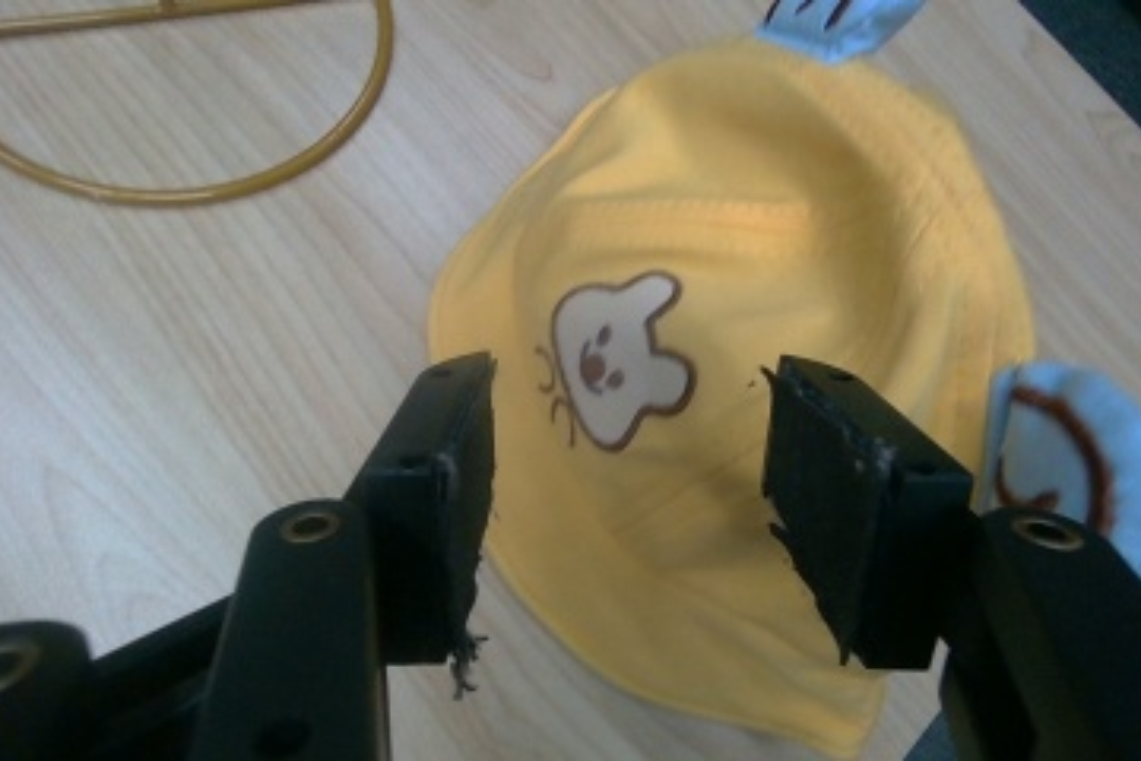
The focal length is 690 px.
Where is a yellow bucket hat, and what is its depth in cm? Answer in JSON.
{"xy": [778, 315], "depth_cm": 15.5}
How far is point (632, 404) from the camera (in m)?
0.16
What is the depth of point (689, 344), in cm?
15.6
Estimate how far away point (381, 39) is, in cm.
26.8
